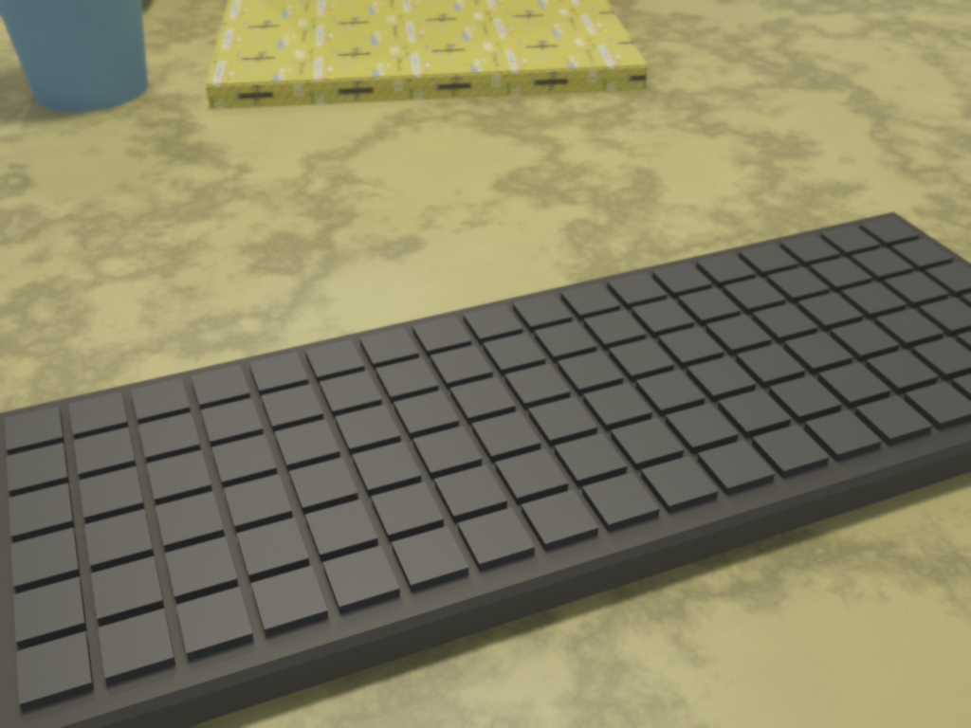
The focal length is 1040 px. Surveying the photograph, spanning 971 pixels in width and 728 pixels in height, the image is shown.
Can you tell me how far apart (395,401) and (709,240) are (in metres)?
0.178

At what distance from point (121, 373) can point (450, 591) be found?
165mm

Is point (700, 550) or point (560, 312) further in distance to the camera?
point (560, 312)

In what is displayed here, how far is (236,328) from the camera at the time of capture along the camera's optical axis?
0.390 meters

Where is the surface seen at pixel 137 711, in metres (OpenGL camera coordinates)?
(-0.081, -0.081, -0.242)

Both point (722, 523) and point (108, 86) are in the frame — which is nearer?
point (722, 523)

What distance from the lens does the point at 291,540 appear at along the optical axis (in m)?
0.280

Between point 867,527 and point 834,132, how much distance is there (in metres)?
0.284

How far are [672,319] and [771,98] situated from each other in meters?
0.254

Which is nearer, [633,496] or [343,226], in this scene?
[633,496]

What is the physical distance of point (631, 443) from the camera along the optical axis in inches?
12.25

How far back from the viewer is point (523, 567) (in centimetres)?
27.6

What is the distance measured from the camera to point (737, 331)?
0.358 meters

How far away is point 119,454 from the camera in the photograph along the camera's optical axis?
1.010 feet

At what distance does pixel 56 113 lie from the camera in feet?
1.805

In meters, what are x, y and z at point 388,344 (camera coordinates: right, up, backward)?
(-0.033, 0.007, -0.352)

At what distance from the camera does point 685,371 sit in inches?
13.57

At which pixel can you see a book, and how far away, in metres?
(416, 51), 0.583 metres
